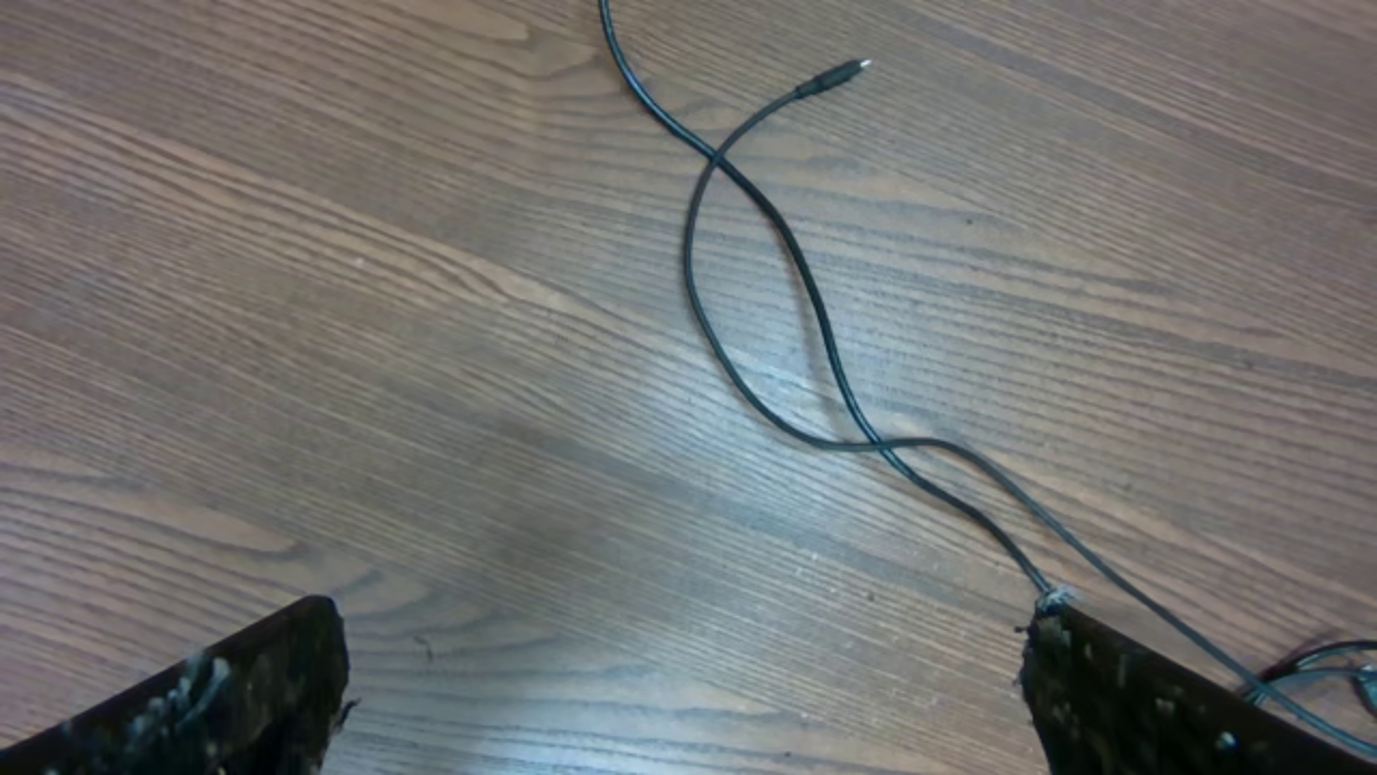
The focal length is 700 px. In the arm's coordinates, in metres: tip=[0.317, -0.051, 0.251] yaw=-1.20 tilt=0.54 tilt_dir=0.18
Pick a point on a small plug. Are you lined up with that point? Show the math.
Small plug: pixel (848, 67)
Spot straight below the gripper: (630, 490)
Error right in the image ≈ 0.111 m
Error up in the image ≈ 0.225 m
Image right, in the arm's axes = (cos(yaw), sin(yaw)) = (cos(-1.20), sin(-1.20)) = (0.362, -0.932)
Image up, in the arm's axes = (-sin(yaw), cos(yaw)) = (0.932, 0.362)
Move = error right * image right + error up * image up = 0.111 * (0.362, -0.932) + 0.225 * (0.932, 0.362) = (0.250, -0.022) m
Goal = tip + move = (0.317, -0.051) + (0.250, -0.022) = (0.567, -0.073) m
Length of the move = sqrt(0.250^2 + (-0.022)^2) = 0.251 m
Lined up (within 0.02 m)? 0.251 >= 0.02, so no
